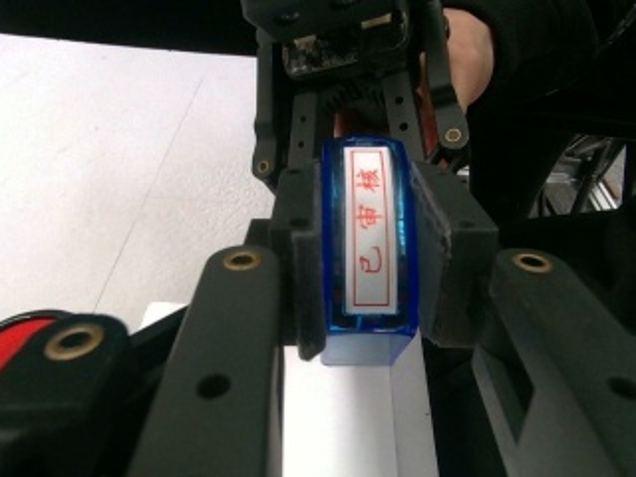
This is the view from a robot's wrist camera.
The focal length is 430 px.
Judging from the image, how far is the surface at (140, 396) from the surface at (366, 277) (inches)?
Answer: Somewhere around 1.9 in.
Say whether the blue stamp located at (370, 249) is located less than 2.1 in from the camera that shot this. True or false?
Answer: false
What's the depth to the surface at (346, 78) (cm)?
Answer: Estimated at 16.4 cm.
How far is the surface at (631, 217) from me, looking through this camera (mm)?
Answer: Maybe 311 mm.
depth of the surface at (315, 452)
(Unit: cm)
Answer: The camera is 21.7 cm from the surface at (315, 452).
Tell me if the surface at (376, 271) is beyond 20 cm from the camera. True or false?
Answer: false
